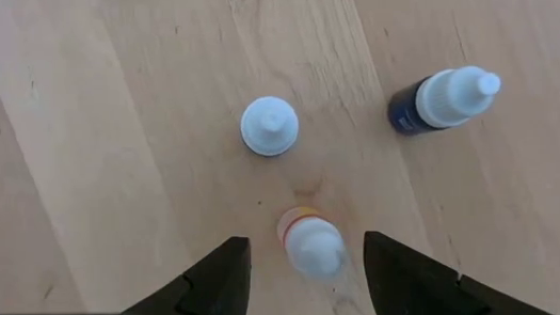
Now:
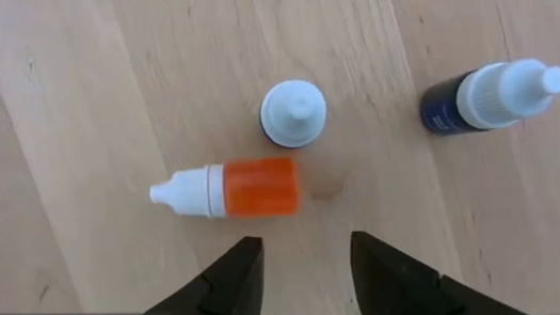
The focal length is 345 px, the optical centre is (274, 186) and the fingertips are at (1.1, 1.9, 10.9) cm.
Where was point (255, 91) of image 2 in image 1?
[238, 100]
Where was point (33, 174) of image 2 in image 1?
[36, 183]
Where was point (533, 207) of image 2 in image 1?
[494, 196]
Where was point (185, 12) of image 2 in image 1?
[172, 30]
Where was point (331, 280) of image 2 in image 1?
[315, 270]
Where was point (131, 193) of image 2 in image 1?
[128, 199]
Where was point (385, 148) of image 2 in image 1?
[359, 149]
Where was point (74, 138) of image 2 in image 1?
[73, 148]
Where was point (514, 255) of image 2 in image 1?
[481, 241]
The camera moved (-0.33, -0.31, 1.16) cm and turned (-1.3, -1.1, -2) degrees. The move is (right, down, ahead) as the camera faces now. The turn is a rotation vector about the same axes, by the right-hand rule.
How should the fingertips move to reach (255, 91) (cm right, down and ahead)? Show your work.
Match in image 1: (238, 100)
Lens distortion: small
Without the rotation = (238, 100) rotated by (1.3, 1.1, 2) degrees = (248, 91)
Shift in x = 248 - 255 = -7 px, too small to triangulate
Estimated depth ≈ 12.0 cm
Right of the camera = (x - centre x) * depth / focal length = (255 - 274) * 12.0 / 345 = -0.7 cm
Down from the camera = (y - centre y) * depth / focal length = (91 - 186) * 12.0 / 345 = -3.3 cm
From the fingertips = (right, down, depth) - fingertips = (-0.7, -3.3, 12.0) - (1.1, 1.9, 10.9) = (-1.8, -5.2, 1.1) cm
Would closing now pinch that exact spot? no
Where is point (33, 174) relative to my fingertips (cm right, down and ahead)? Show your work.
Match in image 1: (36, 183)
Lens distortion: small
Without the rotation = (36, 183) rotated by (1.3, 1.1, 2) degrees = (46, 167)
Shift in x = 46 - 33 = 13 px
Pixels from centre = 46 - 274 = -228 px
Depth = (focal length * move right - pixels from centre * move ahead) / shift = (345 * (-0.33) - (-228) * 1.16) / 13 = (-113.85 - (-264.48)) / 13 = 150.63 / 13 = 11.6 cm
Right of the camera = (x - centre x) * depth / focal length = (33 - 274) * 11.6 / 345 = -8.1 cm
Down from the camera = (y - centre y) * depth / focal length = (174 - 186) * 11.6 / 345 = -0.4 cm
From the fingertips = (right, down, depth) - fingertips = (-8.1, -0.4, 11.6) - (1.1, 1.9, 10.9) = (-9.2, -2.3, 0.7) cm
Would closing now pinch that exact spot? no
